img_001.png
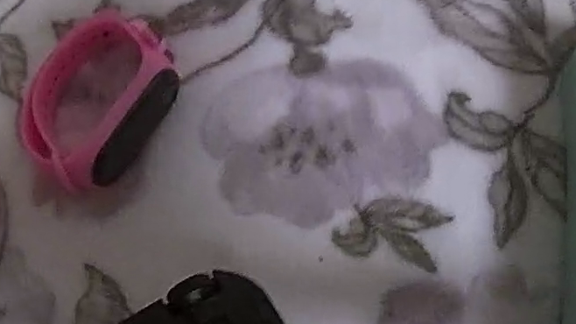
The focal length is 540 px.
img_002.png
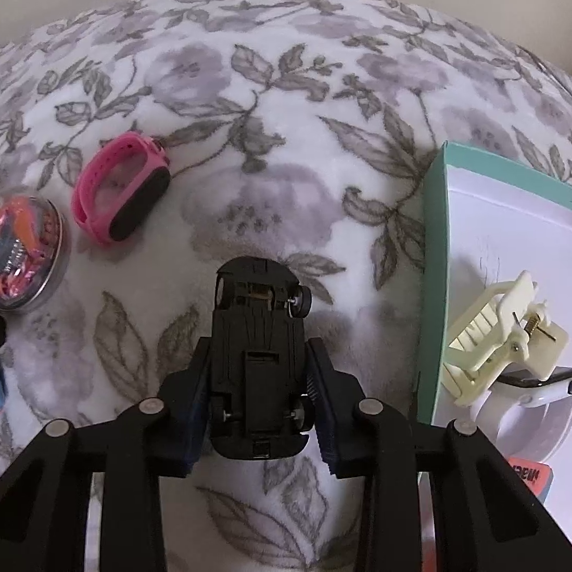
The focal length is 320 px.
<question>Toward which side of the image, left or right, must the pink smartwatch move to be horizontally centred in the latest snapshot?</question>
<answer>right</answer>
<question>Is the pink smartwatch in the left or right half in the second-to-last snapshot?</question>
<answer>left</answer>
